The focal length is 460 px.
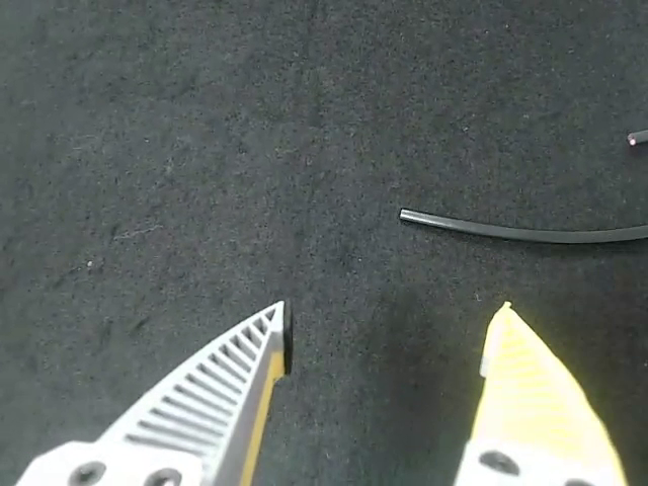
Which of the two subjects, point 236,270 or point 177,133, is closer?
point 236,270

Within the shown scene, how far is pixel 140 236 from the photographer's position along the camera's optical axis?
0.646 ft

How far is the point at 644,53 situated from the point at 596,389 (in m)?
0.147

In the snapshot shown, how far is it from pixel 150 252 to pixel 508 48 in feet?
0.595

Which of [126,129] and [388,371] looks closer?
[388,371]

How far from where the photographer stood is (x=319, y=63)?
0.215m

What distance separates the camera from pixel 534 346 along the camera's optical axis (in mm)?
106

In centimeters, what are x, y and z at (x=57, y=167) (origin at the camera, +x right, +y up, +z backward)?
(-11.7, 3.2, -21.2)

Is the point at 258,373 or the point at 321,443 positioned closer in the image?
the point at 258,373

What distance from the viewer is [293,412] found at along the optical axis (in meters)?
0.169

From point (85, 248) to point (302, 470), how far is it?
126 millimetres

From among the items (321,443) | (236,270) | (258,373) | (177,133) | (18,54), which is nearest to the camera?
(258,373)

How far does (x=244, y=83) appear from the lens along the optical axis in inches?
8.47

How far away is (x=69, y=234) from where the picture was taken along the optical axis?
20.1 cm

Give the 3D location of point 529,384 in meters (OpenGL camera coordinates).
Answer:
(0.044, -0.030, -0.095)

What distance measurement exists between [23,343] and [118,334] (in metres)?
0.040

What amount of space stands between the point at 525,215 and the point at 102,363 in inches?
6.97

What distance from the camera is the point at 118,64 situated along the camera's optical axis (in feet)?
0.741

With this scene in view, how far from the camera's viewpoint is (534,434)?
0.082 meters

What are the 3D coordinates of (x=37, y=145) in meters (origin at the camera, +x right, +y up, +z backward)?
(-0.129, 0.043, -0.216)

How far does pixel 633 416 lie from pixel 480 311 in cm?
6.0

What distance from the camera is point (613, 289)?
0.172 metres

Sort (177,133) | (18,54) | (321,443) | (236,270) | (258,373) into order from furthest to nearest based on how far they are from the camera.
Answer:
(18,54) → (177,133) → (236,270) → (321,443) → (258,373)
